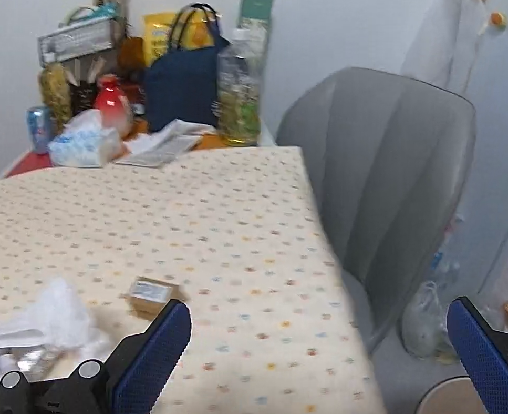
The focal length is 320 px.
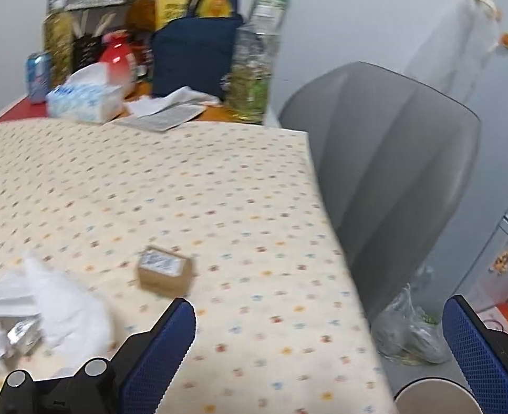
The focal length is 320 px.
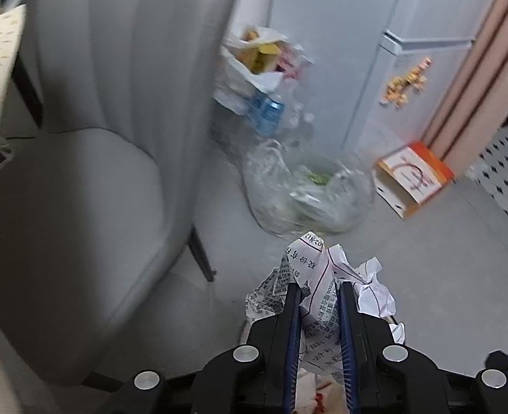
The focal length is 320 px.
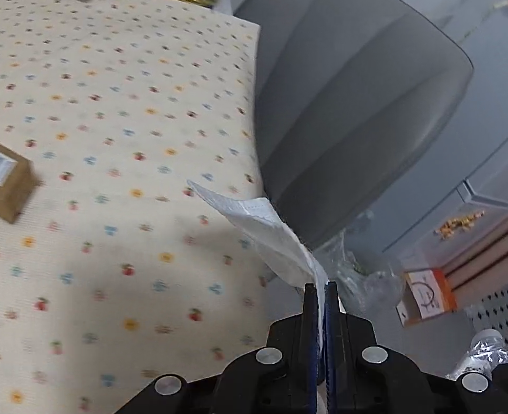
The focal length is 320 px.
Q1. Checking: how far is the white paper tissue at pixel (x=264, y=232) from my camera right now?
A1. 142 mm

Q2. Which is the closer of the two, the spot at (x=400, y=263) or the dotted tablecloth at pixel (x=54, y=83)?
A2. The dotted tablecloth at pixel (x=54, y=83)

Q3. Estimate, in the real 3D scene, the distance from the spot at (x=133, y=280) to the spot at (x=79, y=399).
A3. 74 mm

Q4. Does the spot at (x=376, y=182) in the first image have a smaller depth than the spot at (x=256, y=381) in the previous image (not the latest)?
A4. Nope

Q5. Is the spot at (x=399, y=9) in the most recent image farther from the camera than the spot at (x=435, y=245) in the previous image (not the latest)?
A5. Nope

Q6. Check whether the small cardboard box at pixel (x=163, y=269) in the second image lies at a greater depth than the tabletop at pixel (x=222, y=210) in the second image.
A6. Nope

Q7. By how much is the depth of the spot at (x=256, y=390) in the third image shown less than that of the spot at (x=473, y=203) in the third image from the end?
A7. 855 mm

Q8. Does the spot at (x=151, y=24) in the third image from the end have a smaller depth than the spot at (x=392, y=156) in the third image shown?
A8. Yep

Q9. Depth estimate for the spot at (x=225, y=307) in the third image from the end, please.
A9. 273 mm

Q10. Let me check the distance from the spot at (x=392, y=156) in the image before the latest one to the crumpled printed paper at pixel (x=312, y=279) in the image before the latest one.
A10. 1073 mm

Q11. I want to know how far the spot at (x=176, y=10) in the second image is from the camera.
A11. 685 mm

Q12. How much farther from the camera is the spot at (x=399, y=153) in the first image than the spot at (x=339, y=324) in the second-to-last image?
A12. 495 mm

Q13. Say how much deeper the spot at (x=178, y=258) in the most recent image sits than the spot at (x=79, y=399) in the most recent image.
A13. 70 mm

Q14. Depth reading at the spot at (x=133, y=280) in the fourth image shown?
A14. 171 mm

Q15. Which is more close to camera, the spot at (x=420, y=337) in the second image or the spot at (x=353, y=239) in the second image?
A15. The spot at (x=353, y=239) in the second image

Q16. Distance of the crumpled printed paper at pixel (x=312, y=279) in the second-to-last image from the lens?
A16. 116 mm

